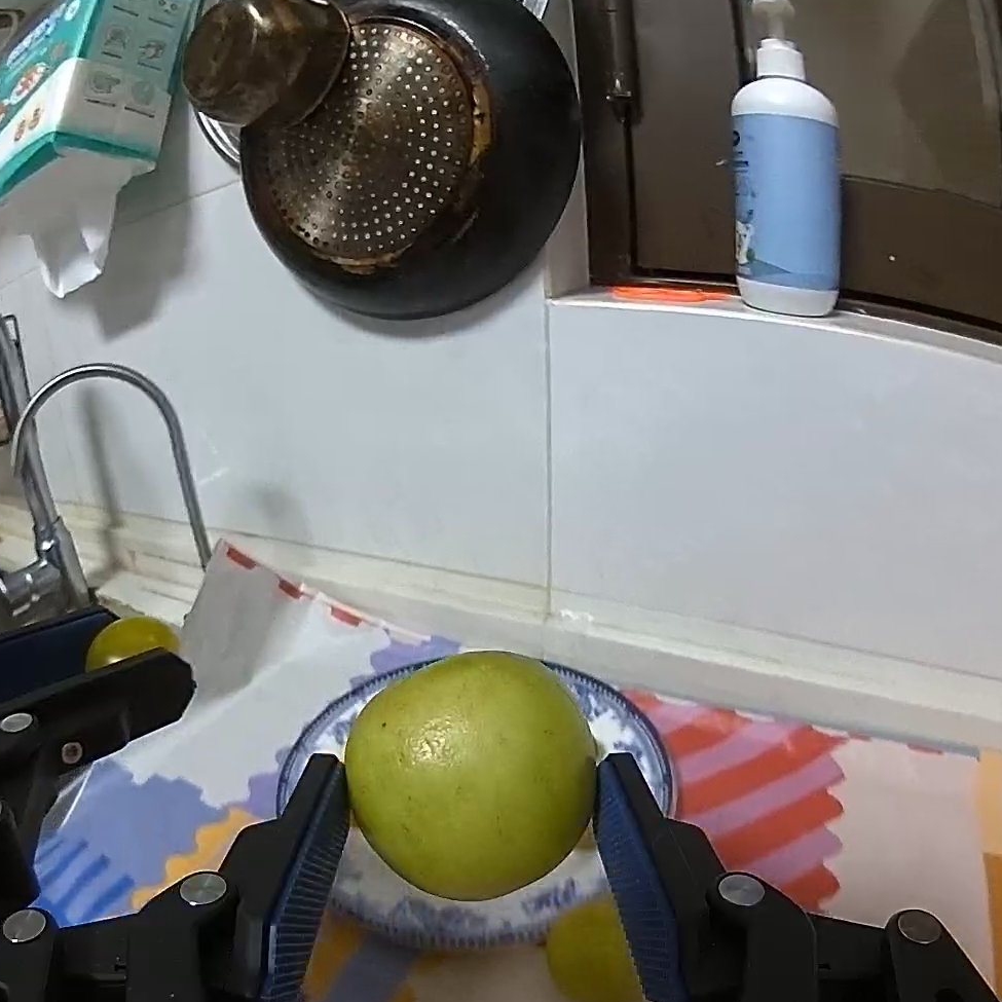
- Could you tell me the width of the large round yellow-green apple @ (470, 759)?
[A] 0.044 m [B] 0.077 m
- [A] 0.044 m
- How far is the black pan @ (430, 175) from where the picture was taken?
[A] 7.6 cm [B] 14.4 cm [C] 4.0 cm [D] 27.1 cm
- [D] 27.1 cm
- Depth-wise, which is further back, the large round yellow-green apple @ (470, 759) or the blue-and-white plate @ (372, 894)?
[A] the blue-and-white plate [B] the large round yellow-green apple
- [A] the blue-and-white plate
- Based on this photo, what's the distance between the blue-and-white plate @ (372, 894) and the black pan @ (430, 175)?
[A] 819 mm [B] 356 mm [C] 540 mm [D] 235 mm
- [B] 356 mm
